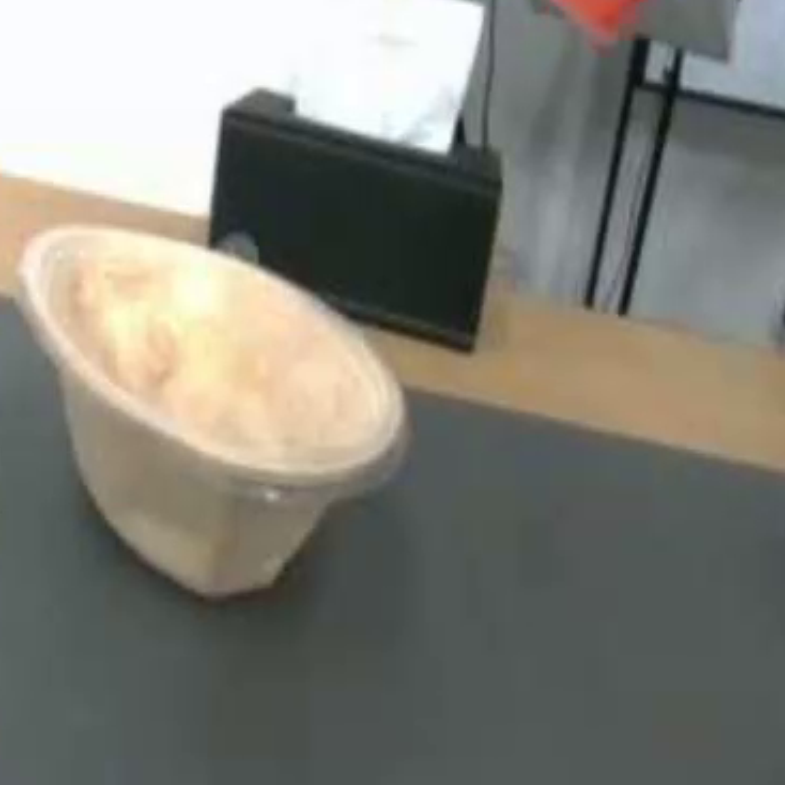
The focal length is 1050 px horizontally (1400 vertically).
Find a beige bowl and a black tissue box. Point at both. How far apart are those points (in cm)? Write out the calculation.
Beige bowl: pixel (214, 463), depth: about 35.9 cm
Black tissue box: pixel (371, 221), depth: about 72.8 cm
Offset in the image plane: about 15.9 cm
Depth offset = 72.8 - 35.9 = 36.9 cm
Total distance = sqrt(offset in the image plane^2 + depth offset^2) = sqrt(15.9^2 + 36.9^2) = 40.2 cm
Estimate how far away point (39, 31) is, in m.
0.875
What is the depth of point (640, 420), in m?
0.696
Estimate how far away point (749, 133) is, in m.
3.250
